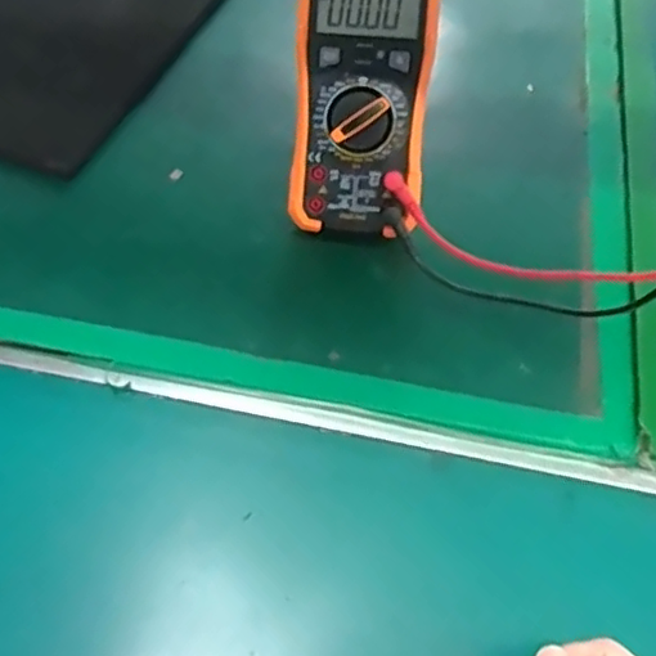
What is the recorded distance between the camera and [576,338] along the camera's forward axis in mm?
449

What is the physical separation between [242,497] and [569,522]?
177mm

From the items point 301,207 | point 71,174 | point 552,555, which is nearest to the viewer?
point 552,555

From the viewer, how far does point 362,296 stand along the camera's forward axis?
0.46 m

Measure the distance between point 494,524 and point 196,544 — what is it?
16.3 cm

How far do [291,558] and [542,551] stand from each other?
5.27 inches

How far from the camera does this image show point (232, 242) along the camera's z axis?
0.49m

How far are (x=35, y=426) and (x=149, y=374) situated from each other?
7.3 cm

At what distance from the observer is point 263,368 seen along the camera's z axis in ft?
1.44

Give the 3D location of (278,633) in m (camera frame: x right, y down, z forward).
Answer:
(-0.026, 0.158, 0.427)

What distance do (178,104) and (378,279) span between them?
215mm

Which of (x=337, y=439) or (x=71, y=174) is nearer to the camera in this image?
(x=337, y=439)

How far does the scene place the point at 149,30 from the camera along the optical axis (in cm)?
55.1

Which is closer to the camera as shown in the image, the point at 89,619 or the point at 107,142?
the point at 89,619

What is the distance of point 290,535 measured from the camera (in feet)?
1.44

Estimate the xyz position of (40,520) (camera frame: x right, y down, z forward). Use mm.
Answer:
(-159, 104, 438)

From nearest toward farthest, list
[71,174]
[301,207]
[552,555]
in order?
[552,555] < [301,207] < [71,174]

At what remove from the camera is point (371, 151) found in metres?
0.44

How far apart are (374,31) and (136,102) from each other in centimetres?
20.5

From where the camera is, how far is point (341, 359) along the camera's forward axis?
449 millimetres

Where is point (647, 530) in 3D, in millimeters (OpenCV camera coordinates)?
(169, 104, 419)

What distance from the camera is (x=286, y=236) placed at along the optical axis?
49.4 centimetres

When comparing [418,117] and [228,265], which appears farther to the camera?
[228,265]
